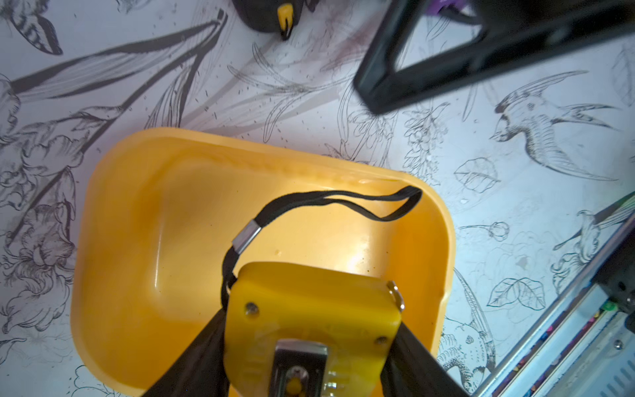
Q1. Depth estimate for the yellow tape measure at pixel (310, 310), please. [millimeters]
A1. about 67 mm

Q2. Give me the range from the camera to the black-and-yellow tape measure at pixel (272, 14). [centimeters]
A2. about 17 cm

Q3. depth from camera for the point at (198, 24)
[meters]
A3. about 0.20 m

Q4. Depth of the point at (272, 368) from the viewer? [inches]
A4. about 3 in

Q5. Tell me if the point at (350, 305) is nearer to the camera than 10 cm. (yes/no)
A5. yes

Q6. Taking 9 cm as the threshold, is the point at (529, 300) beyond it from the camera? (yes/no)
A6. yes

